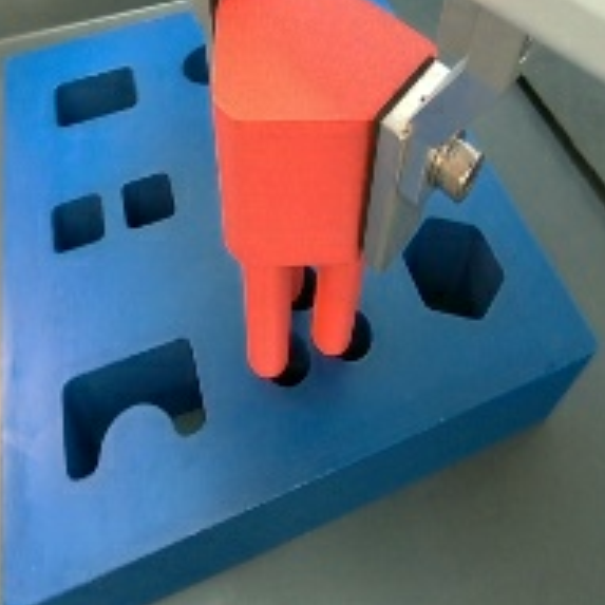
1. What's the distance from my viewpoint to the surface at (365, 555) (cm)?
I'd say 21.3 cm.
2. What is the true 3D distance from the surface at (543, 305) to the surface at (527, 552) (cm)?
They're about 7.9 cm apart.
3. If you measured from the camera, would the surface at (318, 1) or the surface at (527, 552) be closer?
The surface at (318, 1), by the look of it.
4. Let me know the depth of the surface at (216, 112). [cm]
Around 10.8 cm.
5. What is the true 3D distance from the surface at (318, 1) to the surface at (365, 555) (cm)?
My estimate is 16.5 cm.
